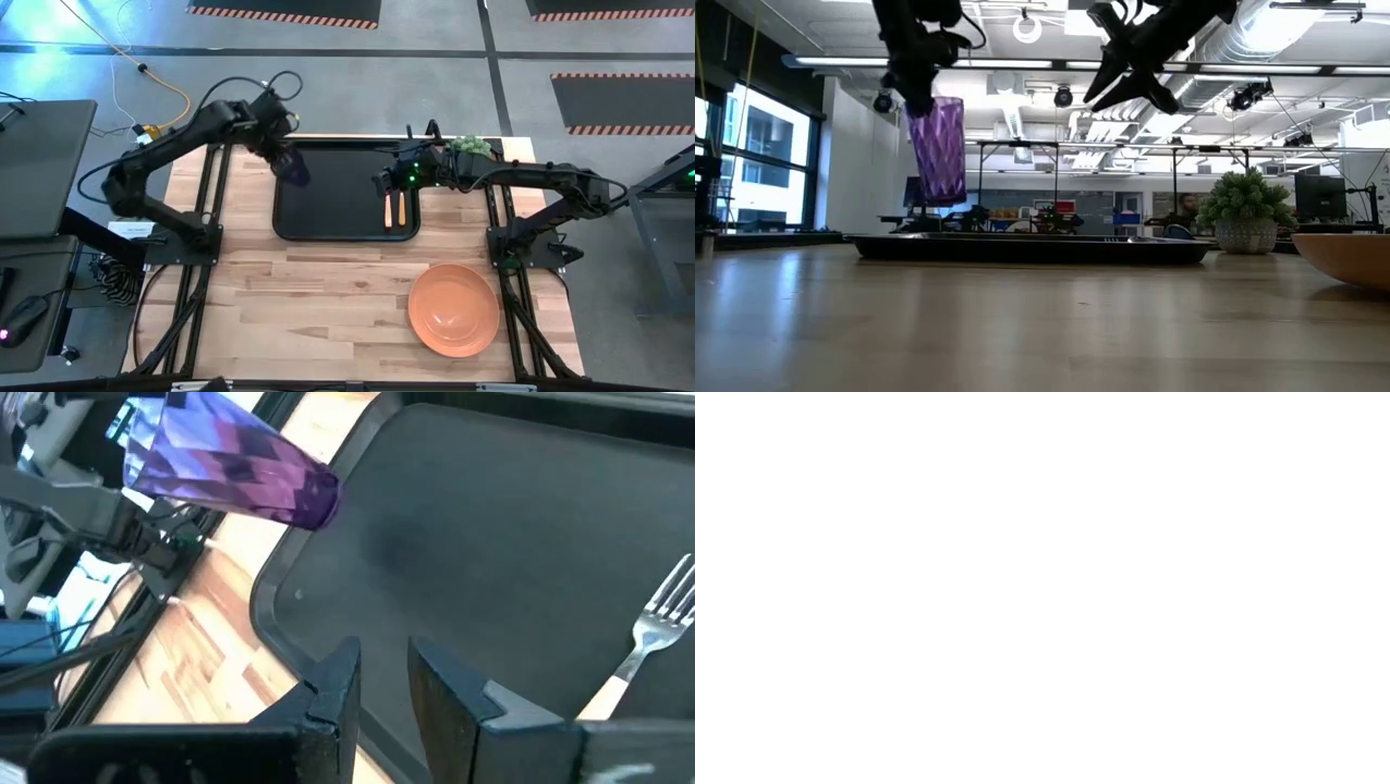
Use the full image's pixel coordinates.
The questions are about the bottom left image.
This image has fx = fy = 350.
Say whether the arm needs to shift left or right to align with the fork located at column 652, row 637. -> right
What's the depth to the fork located at column 652, row 637 in inches? -> 9.3
